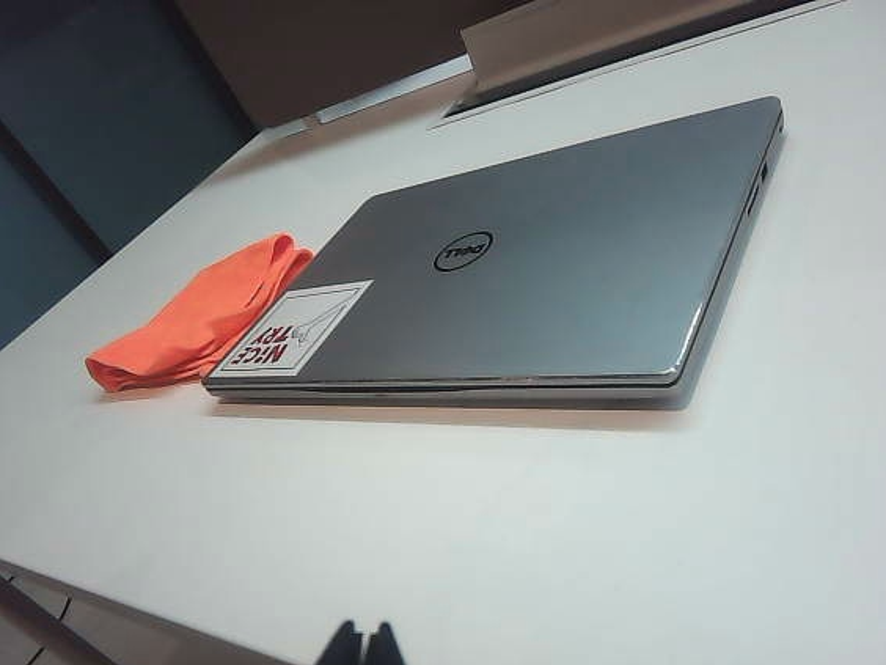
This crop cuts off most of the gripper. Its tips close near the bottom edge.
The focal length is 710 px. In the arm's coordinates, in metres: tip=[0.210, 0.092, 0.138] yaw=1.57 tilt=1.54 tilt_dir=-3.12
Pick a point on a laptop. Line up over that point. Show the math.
Laptop: at (563, 275)
Spot straight below the gripper: below the image
Offset right in the image ≈ 0.030 m
Offset up in the image ≈ 0.272 m
Image right, in the arm's axes = (cos(yaw), sin(yaw)) = (cos(1.57), sin(1.57)) = (0.001, 1.000)
Image up, in the arm's axes = (-sin(yaw), cos(yaw)) = (-1.000, 0.001)
Move = offset right × image right + offset up × image up = 0.030 × (0.001, 1.000) + 0.272 × (-1.000, 0.001) = (-0.272, 0.030) m
Target = tip + move = (0.210, 0.092) + (-0.272, 0.030) = (-0.062, 0.122) m
Length of the move = √((-0.272)² + 0.030²) = 0.274 m
Lined up to begin with (within 0.02 m)? 0.274 ≥ 0.02, so no
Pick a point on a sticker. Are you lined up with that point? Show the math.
Sticker: at (285, 338)
Spot straight below the gripper: below the image
Offset right in the image ≈ -0.152 m
Offset up in the image ≈ 0.336 m
Image right, in the arm's axes = (cos(yaw), sin(yaw)) = (cos(1.57), sin(1.57)) = (0.001, 1.000)
Image up, in the arm's axes = (-sin(yaw), cos(yaw)) = (-1.000, 0.001)
Move = offset right × image right + offset up × image up = -0.152 × (0.001, 1.000) + 0.336 × (-1.000, 0.001) = (-0.336, -0.152) m
Target = tip + move = (0.210, 0.092) + (-0.336, -0.152) = (-0.126, -0.060) m
Length of the move = √((-0.336)² + (-0.152)²) = 0.369 m
Lined up (within 0.02 m)? 0.369 ≥ 0.02, so no
